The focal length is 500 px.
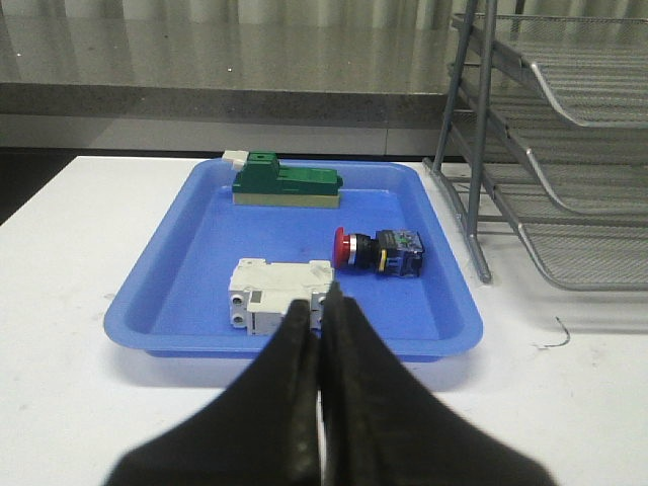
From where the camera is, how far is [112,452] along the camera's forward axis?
287mm

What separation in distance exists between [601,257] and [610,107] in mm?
157

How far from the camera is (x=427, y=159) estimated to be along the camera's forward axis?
681mm

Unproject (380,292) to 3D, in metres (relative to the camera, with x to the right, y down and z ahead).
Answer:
(0.047, 0.061, 0.421)

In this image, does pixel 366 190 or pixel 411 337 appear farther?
pixel 366 190

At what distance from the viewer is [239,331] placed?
371 millimetres

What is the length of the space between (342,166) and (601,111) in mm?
289

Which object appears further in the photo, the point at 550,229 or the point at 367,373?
the point at 550,229

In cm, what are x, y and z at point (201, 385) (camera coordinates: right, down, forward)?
(-8.1, 10.8, 32.7)

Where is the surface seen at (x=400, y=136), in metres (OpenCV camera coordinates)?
(0.103, -0.115, 0.680)

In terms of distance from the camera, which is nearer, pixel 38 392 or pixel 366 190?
pixel 38 392

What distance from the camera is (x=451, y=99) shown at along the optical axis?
22.41 inches

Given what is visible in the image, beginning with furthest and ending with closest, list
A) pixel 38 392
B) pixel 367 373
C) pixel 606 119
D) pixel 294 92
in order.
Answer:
pixel 294 92 → pixel 606 119 → pixel 38 392 → pixel 367 373

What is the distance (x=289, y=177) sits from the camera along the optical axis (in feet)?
1.803

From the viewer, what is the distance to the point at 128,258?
0.459 m

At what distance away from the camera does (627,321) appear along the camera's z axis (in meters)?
0.399

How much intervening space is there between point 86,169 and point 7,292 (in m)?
0.259

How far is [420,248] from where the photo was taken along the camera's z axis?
43.2 cm

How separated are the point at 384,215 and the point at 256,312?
0.247 metres

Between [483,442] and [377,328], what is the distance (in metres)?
0.323

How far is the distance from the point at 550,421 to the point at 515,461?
11.58 inches

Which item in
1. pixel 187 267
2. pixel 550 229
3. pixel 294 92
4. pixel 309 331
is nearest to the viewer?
pixel 309 331

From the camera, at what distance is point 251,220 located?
52.8 cm
